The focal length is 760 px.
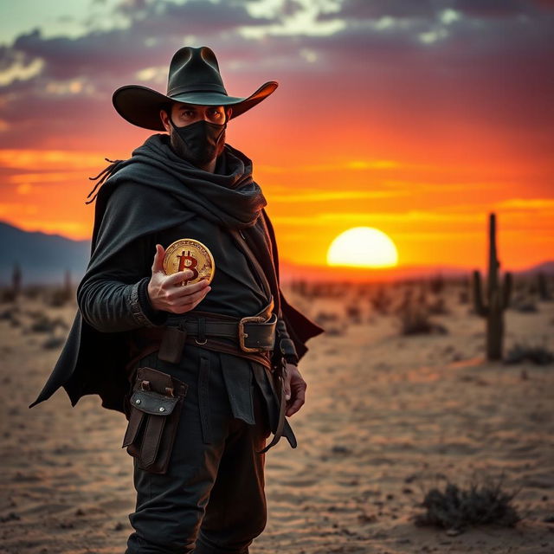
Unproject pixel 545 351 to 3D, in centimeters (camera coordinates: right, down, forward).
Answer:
(449, 125, 1266)

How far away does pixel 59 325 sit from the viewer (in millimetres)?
21609

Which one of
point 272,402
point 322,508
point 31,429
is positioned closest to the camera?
point 272,402

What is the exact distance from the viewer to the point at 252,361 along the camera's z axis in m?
3.21

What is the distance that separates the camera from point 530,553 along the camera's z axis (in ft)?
15.8

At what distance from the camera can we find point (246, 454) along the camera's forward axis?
10.5 ft

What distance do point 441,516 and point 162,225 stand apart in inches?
132

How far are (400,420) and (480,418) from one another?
955 mm

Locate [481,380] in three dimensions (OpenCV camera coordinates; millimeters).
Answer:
(3095, 1564, 11453)

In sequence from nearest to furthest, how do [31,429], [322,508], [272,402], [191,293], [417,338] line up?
[191,293] → [272,402] → [322,508] → [31,429] → [417,338]

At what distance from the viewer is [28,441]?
8297 mm

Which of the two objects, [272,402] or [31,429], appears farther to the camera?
[31,429]

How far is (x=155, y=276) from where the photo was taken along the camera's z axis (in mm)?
2777

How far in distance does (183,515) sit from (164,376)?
1.74 ft

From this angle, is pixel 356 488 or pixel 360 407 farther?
pixel 360 407

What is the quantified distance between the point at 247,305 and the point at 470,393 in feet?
26.7

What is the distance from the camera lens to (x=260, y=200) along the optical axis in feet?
10.7

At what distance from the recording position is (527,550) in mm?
4863

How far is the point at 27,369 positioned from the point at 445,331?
9.63m

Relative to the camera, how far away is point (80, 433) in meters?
8.77

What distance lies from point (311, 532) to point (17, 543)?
1.99 m

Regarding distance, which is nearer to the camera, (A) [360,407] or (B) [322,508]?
(B) [322,508]

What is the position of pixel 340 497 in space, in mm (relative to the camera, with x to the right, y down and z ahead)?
(524, 1814, 6238)
